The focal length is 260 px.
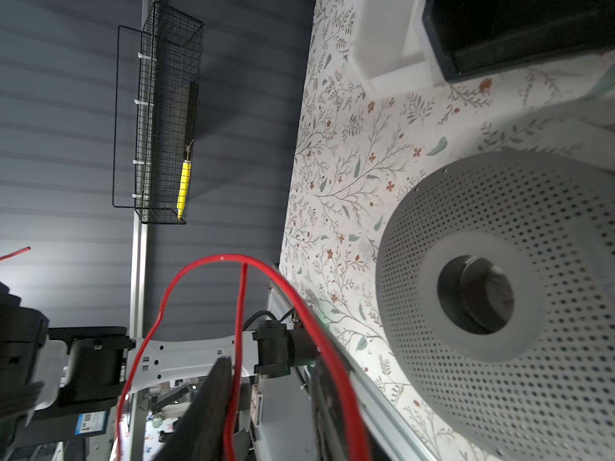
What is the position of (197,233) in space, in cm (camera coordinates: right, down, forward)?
(-30.3, 0.7, 67.3)

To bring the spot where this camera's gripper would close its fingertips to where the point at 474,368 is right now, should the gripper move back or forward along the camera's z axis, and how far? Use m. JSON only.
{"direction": "forward", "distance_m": 0.116}

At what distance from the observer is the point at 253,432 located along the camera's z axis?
0.855 m

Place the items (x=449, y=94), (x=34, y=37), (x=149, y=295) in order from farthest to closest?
(x=149, y=295), (x=34, y=37), (x=449, y=94)

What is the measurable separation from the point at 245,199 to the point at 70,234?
42.8 cm

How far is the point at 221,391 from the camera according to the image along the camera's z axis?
2.74 inches

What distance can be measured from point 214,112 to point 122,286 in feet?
1.586

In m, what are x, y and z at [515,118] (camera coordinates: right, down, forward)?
(0.183, -0.095, 0.258)

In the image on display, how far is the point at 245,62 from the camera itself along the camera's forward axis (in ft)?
2.063

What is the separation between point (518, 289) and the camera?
190 mm

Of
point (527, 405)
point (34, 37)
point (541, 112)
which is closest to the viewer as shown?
point (527, 405)

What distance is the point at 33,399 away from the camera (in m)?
0.123

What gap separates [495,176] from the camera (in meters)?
0.206

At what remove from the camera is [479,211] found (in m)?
0.213

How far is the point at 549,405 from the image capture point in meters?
0.177

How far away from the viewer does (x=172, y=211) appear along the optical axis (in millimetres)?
591

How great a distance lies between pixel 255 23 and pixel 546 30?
619mm

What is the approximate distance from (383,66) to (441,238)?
10.05 inches

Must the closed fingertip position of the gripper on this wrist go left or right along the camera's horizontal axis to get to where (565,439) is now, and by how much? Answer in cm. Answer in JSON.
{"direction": "right", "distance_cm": 15.5}

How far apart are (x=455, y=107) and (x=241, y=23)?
1.833ft

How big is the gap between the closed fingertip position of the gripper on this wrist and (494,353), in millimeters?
179

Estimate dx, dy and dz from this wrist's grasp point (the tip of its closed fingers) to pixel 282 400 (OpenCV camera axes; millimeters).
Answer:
(-54, 359, 575)

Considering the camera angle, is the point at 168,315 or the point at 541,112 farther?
the point at 168,315

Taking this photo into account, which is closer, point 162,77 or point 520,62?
point 520,62

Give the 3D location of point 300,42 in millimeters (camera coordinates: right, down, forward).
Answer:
(-24, -467, 678)

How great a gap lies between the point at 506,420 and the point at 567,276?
9.6cm
